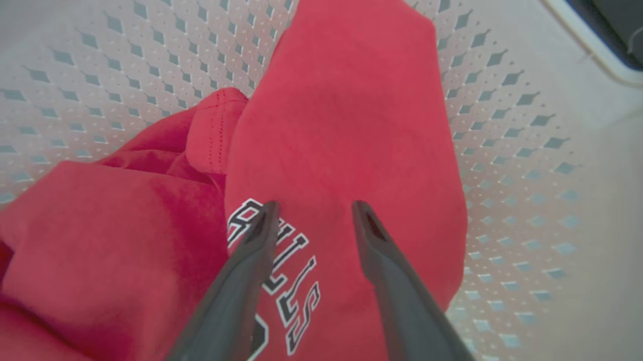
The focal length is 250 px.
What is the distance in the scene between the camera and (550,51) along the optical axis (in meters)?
0.084

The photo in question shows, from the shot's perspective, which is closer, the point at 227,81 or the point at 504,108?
the point at 504,108

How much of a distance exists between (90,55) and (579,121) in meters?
0.202

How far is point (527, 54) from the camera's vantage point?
9.0cm

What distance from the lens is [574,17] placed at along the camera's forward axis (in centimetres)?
7.5

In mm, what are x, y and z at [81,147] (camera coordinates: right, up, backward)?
(-135, 16, -135)

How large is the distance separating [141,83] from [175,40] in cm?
3.1

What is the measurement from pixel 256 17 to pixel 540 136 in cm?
15.3

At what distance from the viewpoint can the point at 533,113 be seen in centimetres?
9.9

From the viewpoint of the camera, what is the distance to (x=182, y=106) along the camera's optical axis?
0.164 m

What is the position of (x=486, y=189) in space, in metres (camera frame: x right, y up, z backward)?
(0.091, -0.008, -0.135)

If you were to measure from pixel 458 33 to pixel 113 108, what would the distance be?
178 mm

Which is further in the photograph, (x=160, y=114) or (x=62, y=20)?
(x=160, y=114)

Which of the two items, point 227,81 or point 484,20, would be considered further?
point 227,81

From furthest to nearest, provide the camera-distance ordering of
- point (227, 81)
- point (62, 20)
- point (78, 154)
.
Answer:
point (227, 81)
point (78, 154)
point (62, 20)

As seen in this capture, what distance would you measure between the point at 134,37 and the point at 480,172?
0.609 ft

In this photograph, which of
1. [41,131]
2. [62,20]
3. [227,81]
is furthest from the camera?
[227,81]

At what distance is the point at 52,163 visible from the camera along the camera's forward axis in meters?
0.128

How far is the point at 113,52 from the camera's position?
11.1 centimetres

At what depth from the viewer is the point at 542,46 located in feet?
0.280

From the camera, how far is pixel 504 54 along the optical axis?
3.80 inches

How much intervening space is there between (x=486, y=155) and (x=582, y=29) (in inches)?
2.52

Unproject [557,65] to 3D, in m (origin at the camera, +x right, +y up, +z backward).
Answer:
(0.086, 0.040, -0.085)
